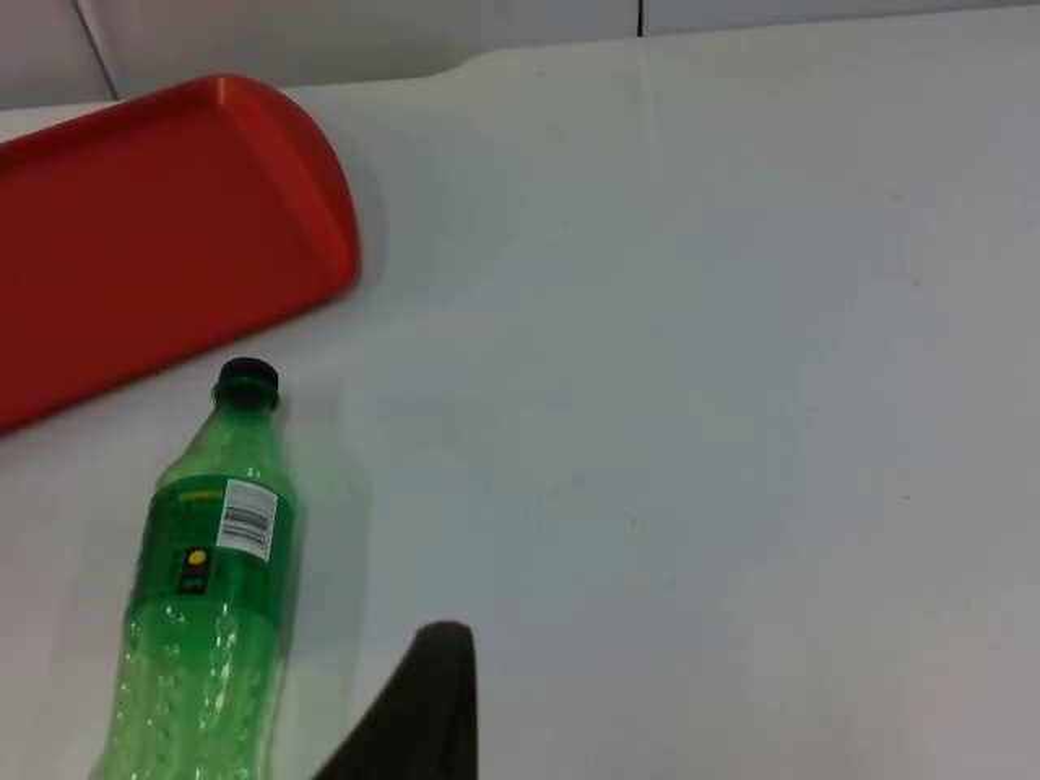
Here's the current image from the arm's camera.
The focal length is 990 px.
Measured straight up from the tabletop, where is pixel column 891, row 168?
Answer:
0.0 centimeters
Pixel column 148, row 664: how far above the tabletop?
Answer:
5.1 centimeters
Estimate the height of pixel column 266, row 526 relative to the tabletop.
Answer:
4.7 centimeters
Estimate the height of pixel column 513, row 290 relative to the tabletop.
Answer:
0.0 centimeters
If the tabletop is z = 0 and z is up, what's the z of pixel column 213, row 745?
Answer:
3.6 centimeters
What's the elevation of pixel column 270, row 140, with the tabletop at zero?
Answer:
1.7 centimeters
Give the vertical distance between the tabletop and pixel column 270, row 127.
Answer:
2.3 centimeters
